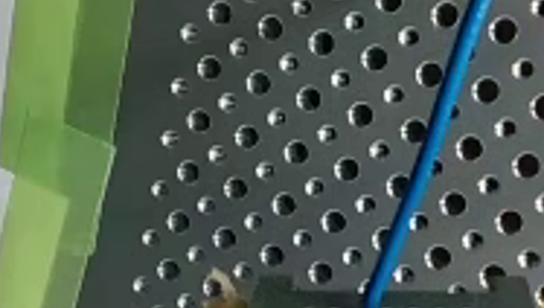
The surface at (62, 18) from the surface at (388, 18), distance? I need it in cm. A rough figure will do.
13 cm
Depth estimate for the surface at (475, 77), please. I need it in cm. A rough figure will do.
29 cm
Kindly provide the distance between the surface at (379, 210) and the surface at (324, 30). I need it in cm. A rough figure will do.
7 cm
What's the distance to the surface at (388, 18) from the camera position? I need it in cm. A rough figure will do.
30 cm
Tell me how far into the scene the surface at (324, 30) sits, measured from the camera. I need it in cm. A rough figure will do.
31 cm
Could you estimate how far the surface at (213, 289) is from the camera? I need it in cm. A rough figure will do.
34 cm
